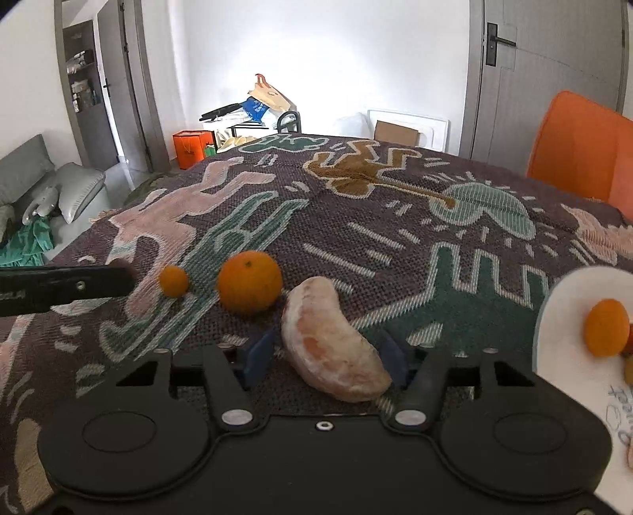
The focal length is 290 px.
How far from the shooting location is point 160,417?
0.166ft

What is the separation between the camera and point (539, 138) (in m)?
0.43

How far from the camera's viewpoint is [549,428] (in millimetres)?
42

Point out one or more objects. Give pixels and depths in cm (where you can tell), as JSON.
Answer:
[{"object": "pomelo segment", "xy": [332, 341], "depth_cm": 13.3}, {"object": "patterned cloth", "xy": [356, 238], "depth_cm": 23.7}, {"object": "plate", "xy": [570, 365]}]

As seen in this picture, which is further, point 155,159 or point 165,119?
point 155,159

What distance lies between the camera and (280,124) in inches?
63.58

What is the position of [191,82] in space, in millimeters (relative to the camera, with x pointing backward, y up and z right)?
(-1947, 1487, -1112)

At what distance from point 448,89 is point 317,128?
2.805 feet

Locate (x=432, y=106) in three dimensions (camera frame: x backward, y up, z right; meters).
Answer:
(-1.335, 0.822, 0.572)

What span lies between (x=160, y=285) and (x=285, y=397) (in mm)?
122

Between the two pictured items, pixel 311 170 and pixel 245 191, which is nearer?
pixel 245 191

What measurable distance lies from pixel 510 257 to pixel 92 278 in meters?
0.29

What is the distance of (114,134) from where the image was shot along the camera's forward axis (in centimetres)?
262.7

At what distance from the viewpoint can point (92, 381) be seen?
0.450ft

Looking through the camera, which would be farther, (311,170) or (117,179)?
(117,179)

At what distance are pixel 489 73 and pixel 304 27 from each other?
1.08 metres

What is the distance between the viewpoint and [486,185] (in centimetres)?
30.6

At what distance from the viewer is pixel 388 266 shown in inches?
8.30
